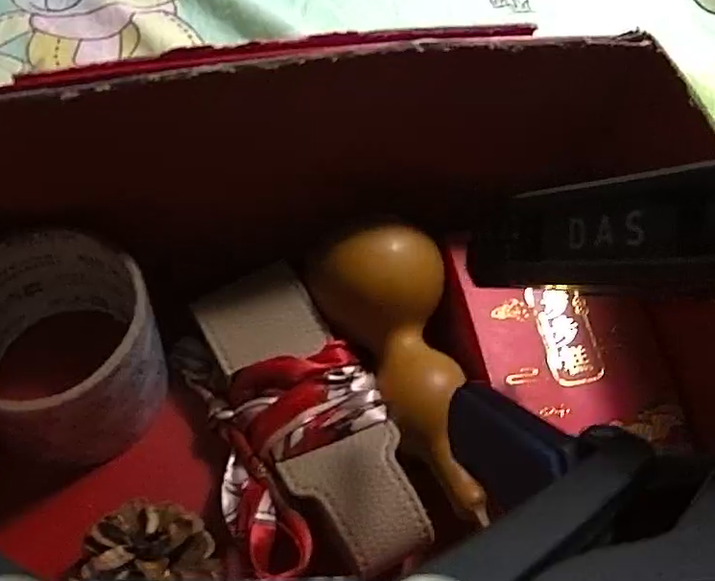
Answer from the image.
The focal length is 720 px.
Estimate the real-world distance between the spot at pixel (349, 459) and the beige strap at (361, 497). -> 0.015 m
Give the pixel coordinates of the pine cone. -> (149, 544)
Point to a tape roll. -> (50, 331)
